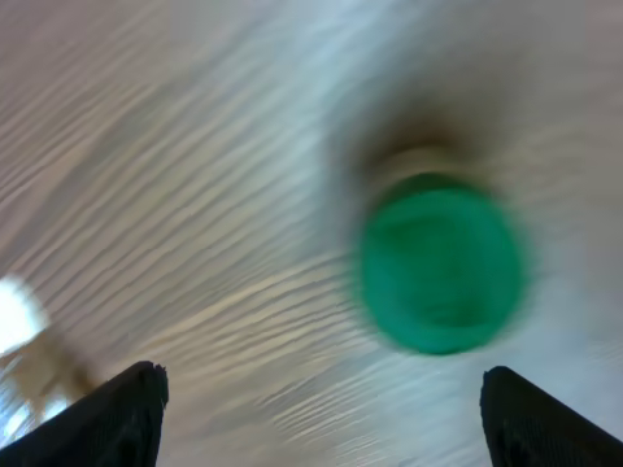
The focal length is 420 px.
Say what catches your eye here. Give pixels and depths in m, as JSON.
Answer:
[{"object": "green lid", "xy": [441, 265], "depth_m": 0.157}]

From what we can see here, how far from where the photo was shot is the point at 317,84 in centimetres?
21.1

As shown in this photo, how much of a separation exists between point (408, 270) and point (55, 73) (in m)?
0.216

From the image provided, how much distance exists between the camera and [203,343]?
0.281 m

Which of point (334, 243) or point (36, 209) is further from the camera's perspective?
point (36, 209)

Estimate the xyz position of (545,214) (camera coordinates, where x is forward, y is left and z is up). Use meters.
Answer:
(0.211, -0.121, 0.010)

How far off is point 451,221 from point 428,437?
18.8 centimetres

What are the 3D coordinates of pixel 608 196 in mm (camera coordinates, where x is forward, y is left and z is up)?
(202, -149, 19)

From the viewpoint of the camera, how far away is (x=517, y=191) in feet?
0.689

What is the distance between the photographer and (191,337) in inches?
11.08

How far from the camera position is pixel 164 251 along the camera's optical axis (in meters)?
0.261

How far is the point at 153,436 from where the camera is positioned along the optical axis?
0.286ft

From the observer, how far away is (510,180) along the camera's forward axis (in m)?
0.209

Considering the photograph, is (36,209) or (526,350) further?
(36,209)

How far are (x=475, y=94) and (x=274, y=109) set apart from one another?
10.0 cm

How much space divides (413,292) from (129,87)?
0.600ft

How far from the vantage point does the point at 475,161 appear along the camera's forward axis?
0.685 feet
